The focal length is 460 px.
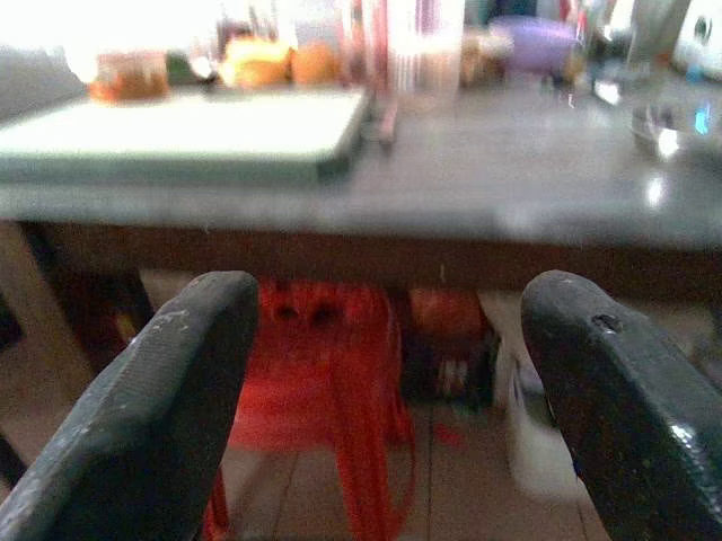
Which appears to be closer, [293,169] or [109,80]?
[293,169]

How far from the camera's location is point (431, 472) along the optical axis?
92.6 centimetres

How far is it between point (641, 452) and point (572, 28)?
0.86 m

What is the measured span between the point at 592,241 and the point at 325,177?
0.21m

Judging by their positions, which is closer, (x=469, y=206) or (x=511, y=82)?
(x=469, y=206)

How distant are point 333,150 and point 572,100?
398mm

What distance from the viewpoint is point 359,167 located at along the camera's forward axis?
412 millimetres

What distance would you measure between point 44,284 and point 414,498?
0.74 m

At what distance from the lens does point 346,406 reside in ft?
1.91

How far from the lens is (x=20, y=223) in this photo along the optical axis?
40.1cm

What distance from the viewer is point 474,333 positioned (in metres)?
0.96

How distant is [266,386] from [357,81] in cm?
46.6

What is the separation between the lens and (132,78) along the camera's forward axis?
0.56m

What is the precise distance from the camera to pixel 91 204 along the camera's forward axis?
370 millimetres

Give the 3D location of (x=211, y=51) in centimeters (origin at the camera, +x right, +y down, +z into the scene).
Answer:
(-30.2, -43.3, 90.5)

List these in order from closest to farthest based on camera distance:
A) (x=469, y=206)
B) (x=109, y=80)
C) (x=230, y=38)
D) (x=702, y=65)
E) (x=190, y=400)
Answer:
1. (x=190, y=400)
2. (x=469, y=206)
3. (x=109, y=80)
4. (x=702, y=65)
5. (x=230, y=38)

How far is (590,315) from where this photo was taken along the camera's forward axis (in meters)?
0.08

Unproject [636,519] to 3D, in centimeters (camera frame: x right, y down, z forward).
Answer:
(3.8, 3.4, 6.3)

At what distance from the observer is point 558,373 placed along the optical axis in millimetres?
85

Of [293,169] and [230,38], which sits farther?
[230,38]

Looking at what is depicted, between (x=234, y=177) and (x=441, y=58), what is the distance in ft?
1.04

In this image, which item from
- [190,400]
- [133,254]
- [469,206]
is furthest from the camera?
[133,254]

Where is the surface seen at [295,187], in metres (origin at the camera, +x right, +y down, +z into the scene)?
(-0.056, -0.067, 0.376)
